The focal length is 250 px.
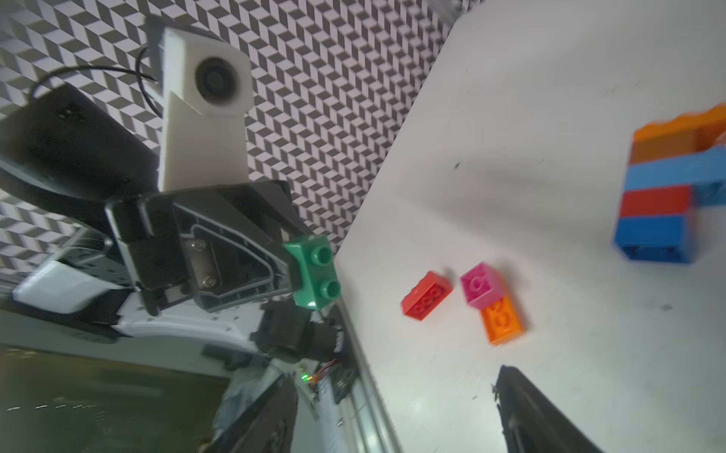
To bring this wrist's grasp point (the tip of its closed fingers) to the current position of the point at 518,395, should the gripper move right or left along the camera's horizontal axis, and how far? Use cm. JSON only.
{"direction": "right", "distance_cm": 3.7}

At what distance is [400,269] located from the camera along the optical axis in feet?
1.28

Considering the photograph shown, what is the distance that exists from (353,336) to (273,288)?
1.057 feet

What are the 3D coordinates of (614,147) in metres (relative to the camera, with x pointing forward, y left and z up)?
(0.211, -0.195, 0.070)

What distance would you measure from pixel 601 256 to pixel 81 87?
0.79 meters

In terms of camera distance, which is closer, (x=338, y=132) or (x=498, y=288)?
(x=498, y=288)

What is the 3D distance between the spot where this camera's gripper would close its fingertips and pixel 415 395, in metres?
0.22

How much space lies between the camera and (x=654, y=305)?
15.8 cm

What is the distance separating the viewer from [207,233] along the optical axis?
0.14 m

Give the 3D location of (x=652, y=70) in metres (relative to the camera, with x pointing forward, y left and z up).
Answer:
(0.211, -0.227, 0.131)

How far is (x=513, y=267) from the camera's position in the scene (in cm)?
24.3

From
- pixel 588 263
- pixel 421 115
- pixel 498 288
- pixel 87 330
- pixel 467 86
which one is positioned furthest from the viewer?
pixel 421 115

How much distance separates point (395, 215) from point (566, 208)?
27.9 cm

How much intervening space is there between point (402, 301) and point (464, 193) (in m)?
0.15

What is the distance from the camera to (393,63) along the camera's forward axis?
643 millimetres

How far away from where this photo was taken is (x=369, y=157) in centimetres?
68.8

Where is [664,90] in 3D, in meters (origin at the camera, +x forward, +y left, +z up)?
(0.198, -0.223, 0.108)

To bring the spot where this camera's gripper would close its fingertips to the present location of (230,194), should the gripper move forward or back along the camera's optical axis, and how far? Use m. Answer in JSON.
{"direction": "forward", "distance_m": 0.062}

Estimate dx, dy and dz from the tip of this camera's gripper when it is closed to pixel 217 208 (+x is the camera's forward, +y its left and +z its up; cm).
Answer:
(4.3, 9.3, 6.5)

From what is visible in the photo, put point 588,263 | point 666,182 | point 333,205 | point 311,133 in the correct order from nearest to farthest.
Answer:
point 666,182, point 588,263, point 311,133, point 333,205

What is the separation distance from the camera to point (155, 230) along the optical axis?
139 mm

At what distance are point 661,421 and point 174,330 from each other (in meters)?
0.52

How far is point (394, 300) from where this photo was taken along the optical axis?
14.61 inches

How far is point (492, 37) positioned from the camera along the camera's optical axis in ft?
1.42

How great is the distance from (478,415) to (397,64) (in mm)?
703

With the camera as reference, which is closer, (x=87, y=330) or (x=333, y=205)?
(x=87, y=330)

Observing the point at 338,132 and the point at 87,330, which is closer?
the point at 87,330
